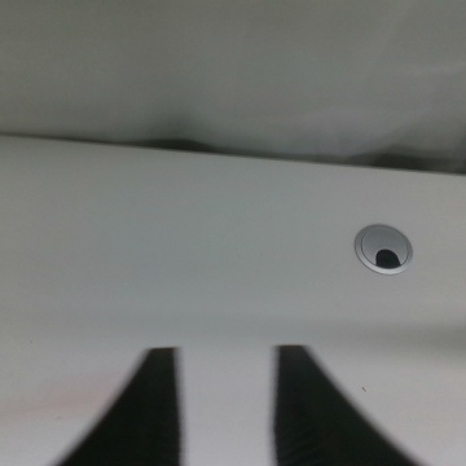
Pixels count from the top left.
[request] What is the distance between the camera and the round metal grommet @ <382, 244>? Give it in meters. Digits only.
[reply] 0.588
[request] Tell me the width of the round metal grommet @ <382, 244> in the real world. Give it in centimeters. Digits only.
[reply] 5.6
